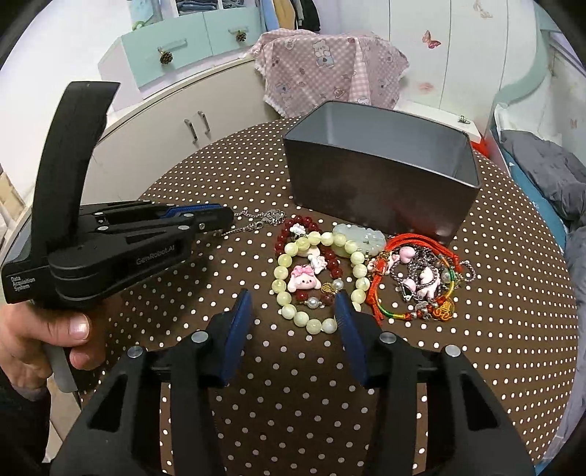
Question: If I'm looking through this camera, how far away is the grey box at <380, 179>?
Answer: 0.136 meters

Question: If I'm looking through this camera, how far away is the point at <315, 326>?
Answer: 0.127 meters

Question: If I'm looking through this camera, how far away is the point at <361, 201>?
Answer: 0.159 meters

Question: If I'm looking through this camera, how far away is the point at <107, 280>?
Answer: 0.081 meters

Question: If I'm looking through this camera, how far away is the point at <289, 326>?
Answer: 0.135 meters

Question: If I'm looking through this camera, how far away is the point at <423, 261>?
Answer: 0.144 meters

Question: The point at <399, 127> is it farther from camera than the point at <345, 96>?
Answer: no

Question: need distance the point at <315, 326> to the grey box at <380, 179>
Answer: 0.101 meters

